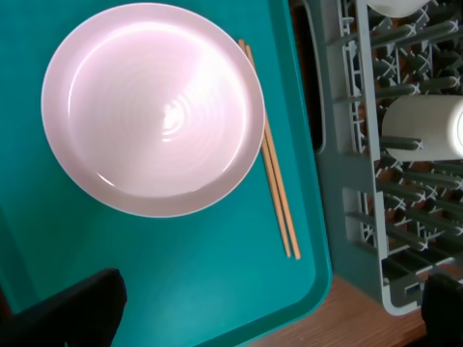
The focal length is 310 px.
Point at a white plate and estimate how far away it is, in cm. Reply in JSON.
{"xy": [154, 111], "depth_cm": 28.9}
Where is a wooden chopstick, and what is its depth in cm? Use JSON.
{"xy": [272, 167], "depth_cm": 33.9}
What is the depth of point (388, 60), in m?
0.362
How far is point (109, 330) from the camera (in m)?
0.087
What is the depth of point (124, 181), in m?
0.287
